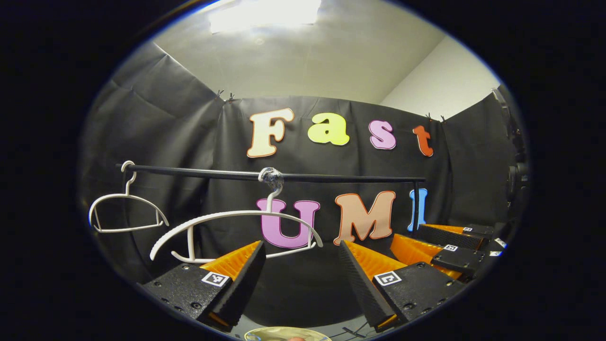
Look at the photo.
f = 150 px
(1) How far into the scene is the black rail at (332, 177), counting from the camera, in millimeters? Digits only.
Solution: 295
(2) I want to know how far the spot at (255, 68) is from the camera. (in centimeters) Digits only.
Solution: 137.8
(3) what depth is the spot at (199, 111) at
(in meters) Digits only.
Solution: 0.654
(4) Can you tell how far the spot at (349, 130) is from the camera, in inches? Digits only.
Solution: 30.5
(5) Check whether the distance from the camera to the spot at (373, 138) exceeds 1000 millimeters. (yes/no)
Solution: No
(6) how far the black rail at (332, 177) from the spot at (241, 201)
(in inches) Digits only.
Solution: 21.0
